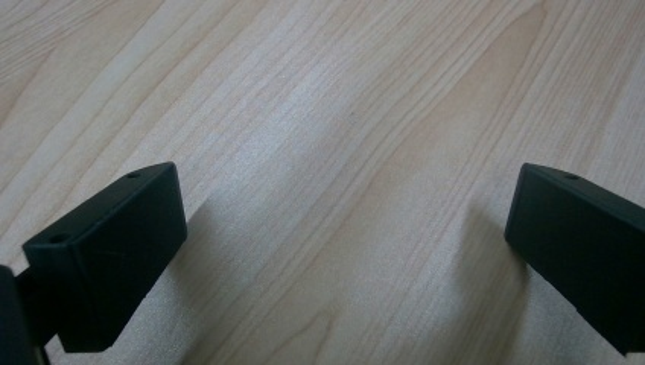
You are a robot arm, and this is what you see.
Need the farther of the spot at (343, 99) and the spot at (409, 330) from the camera. Answer: The spot at (343, 99)
I'd like to know which is nearer the camera: the spot at (368, 66) or the spot at (245, 206). Answer: The spot at (245, 206)
How far do you reckon the spot at (204, 312) is from the spot at (409, 330)? Answer: Approx. 2.2 inches
Work out how far the spot at (204, 312) is from the camera's viewpoint. Answer: Approx. 3.5 inches
Estimate the distance from the camera to the spot at (95, 70). Answer: Approx. 4.7 inches
how far away is the spot at (604, 44) from the camera in this shot Answer: Approx. 5.0 inches
